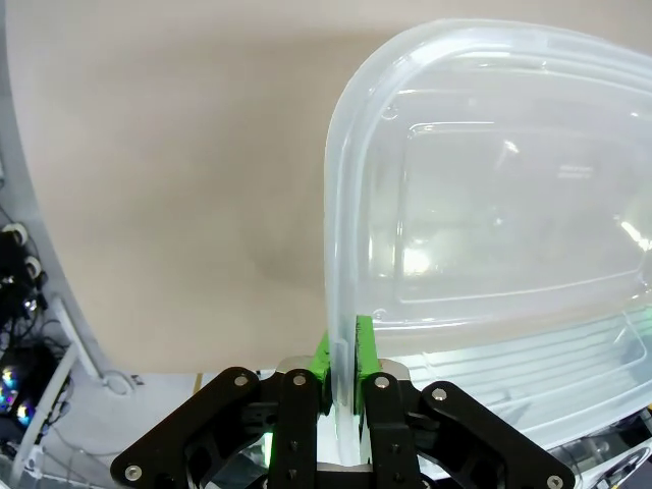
| estimated depth of the spot at pixel (x=250, y=185) (centimetres) | 19.1 |
| 3D distance between the spot at pixel (x=577, y=310) and the spot at pixel (x=250, y=185) (centimetres) | 26.2 |
| the spot at pixel (x=59, y=283) depth value (centimetres) | 124.6 |
| lens-to-spot at pixel (x=577, y=310) distance (centimetres) | 24.7 |
| farther one between the spot at pixel (x=136, y=230) and the spot at pixel (x=426, y=418) | spot at pixel (x=136, y=230) |
| the spot at pixel (x=321, y=162) or the spot at pixel (x=50, y=303) in front | spot at pixel (x=321, y=162) |
